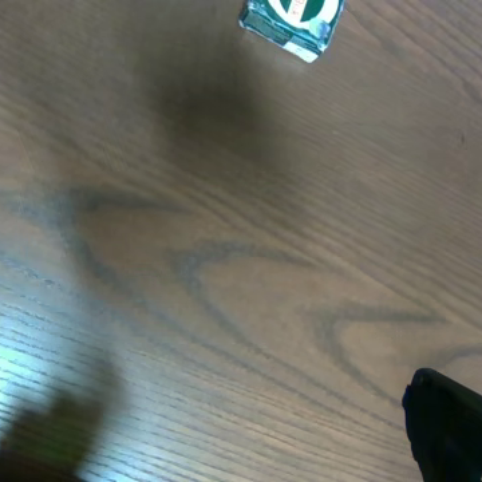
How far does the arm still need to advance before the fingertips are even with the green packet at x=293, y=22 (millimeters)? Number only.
255

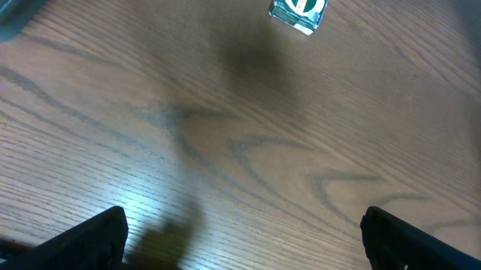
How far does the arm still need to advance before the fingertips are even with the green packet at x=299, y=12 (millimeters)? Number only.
255

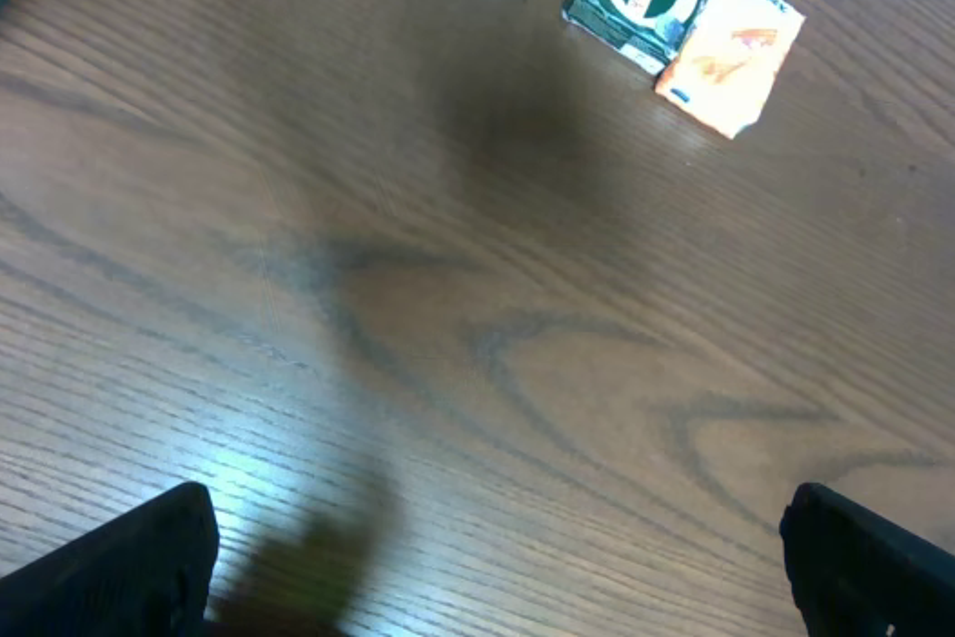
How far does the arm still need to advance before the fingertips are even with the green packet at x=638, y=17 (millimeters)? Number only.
256

